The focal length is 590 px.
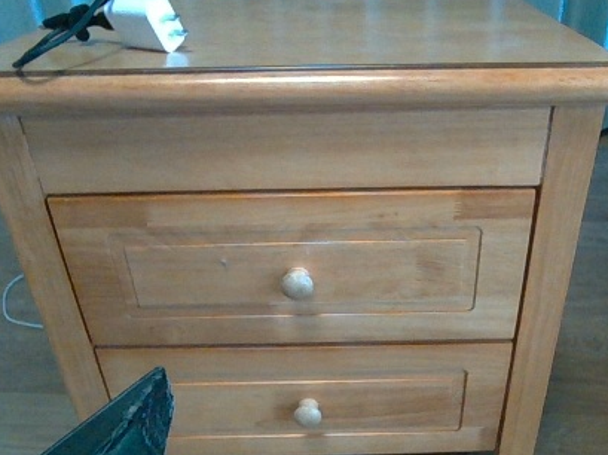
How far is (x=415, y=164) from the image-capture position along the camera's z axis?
1.401 ft

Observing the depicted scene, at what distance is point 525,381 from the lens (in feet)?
1.728

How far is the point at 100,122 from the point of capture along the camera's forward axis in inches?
16.73

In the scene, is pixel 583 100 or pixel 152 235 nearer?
pixel 583 100

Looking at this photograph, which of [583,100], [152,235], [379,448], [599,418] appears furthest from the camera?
[599,418]

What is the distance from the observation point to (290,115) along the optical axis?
414 millimetres

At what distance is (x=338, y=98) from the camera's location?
0.396 metres

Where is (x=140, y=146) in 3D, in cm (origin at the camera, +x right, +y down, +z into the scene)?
(-11.5, -5.7, 43.3)

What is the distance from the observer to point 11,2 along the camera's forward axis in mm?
1528

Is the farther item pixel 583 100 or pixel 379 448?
pixel 379 448

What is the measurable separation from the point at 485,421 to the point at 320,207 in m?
0.284

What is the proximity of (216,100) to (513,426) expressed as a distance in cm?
41.4

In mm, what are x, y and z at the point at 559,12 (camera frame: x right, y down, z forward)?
(641, -539, 1444)

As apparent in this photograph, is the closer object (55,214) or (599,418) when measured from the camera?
(55,214)

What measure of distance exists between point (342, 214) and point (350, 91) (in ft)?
0.327

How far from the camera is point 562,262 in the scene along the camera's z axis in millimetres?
461

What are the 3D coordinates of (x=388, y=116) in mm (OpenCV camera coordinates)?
(59, -77, 409)

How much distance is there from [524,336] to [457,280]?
3.52 inches

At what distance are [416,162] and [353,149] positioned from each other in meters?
0.048

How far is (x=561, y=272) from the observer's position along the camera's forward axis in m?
0.466

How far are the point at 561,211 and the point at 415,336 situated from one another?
0.530 ft

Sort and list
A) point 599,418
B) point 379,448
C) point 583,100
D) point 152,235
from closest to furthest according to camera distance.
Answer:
point 583,100 < point 152,235 < point 379,448 < point 599,418

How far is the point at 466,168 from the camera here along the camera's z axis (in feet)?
1.398
